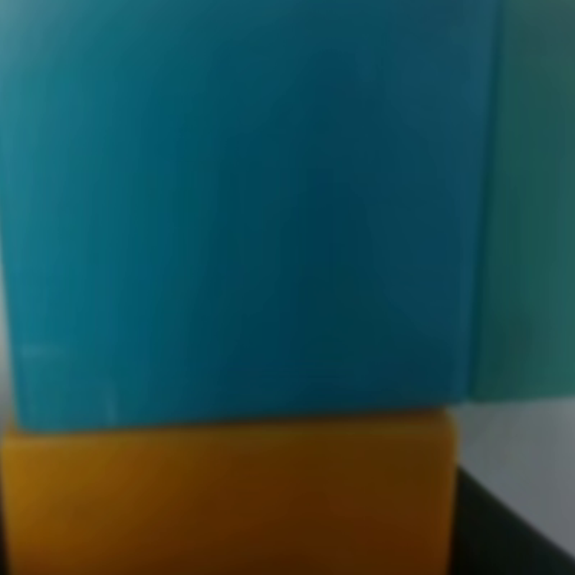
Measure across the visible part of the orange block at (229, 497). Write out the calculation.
Physical span: about 4.5 cm
Edges: (2, 497), (453, 497)
Apparent span = 453 - 2 = 451 px
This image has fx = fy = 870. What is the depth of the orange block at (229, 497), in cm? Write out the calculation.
Distance = focal length * physical span / apparent span = 870 * 4.5 / 451 = 8.7 cm
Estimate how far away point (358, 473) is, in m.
0.088
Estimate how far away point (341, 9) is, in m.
0.077
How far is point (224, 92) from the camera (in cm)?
7.8
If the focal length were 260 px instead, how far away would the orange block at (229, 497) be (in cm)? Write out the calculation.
Distance = focal length * physical span / apparent span = 260 * 4.5 / 451 = 2.6 cm
